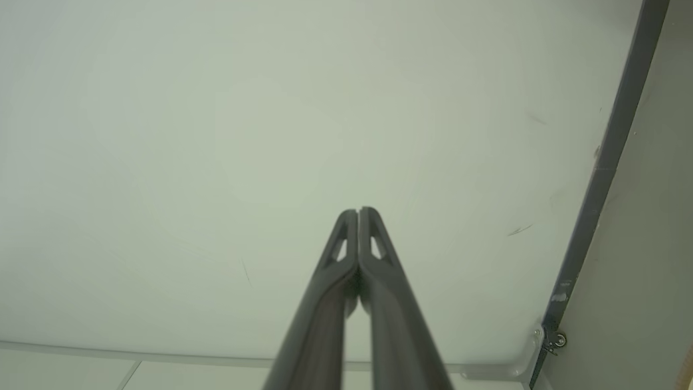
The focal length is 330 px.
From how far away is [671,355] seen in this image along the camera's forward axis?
0.559 meters

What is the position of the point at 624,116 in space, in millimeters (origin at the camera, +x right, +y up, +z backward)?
(566, 160, -680)

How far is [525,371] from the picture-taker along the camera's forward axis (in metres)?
0.937

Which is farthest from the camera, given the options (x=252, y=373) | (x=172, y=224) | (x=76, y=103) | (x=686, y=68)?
(x=252, y=373)

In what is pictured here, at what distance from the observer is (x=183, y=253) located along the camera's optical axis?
0.848 m

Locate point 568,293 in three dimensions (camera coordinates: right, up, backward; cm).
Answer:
(61.1, -27.0, -87.3)

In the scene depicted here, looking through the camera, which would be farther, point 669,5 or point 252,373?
point 252,373

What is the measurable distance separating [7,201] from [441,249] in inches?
43.55

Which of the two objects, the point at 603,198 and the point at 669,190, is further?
the point at 603,198

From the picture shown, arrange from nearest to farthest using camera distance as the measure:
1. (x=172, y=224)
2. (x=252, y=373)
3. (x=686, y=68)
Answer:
(x=686, y=68), (x=172, y=224), (x=252, y=373)

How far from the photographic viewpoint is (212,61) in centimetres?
65.8

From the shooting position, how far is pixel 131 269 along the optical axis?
2.855ft

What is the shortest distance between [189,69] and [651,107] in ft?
2.949

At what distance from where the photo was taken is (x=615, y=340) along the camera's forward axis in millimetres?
698

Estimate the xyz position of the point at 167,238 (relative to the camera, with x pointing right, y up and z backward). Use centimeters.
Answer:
(-46.1, -11.1, -82.9)

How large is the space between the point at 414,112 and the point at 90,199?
2.585 ft

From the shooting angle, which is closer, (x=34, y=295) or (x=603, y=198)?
(x=603, y=198)

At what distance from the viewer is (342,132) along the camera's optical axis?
28.29 inches

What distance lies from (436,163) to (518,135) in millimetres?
176

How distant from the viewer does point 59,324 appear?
3.208 feet

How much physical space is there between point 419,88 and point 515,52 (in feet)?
0.602

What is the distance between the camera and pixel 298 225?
80.8 cm

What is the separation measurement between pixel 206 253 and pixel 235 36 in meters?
0.515
